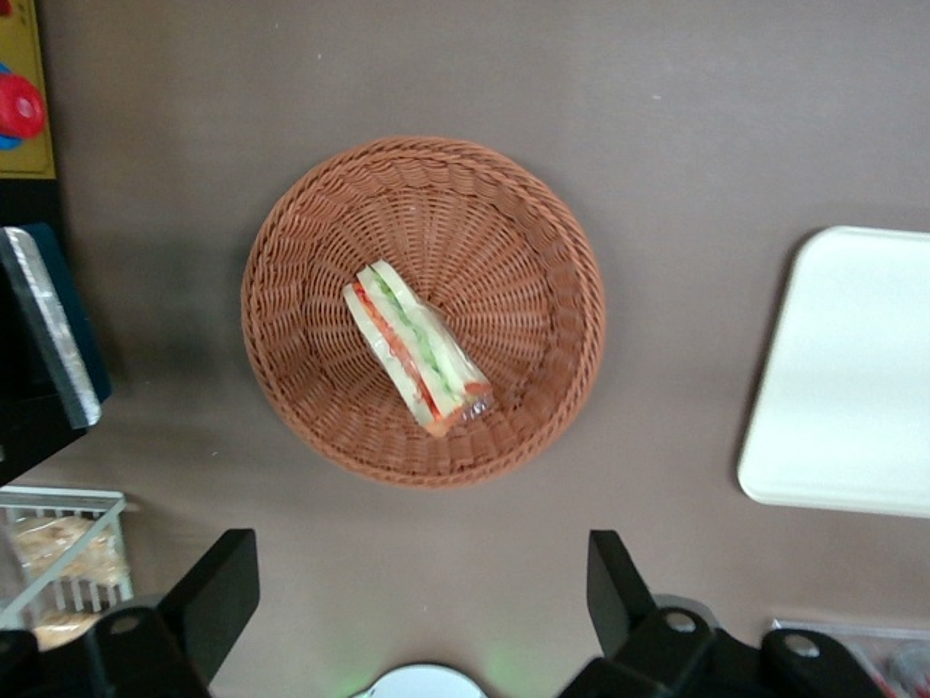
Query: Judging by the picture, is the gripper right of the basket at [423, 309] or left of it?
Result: Right
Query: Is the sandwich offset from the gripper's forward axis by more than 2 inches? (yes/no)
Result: No
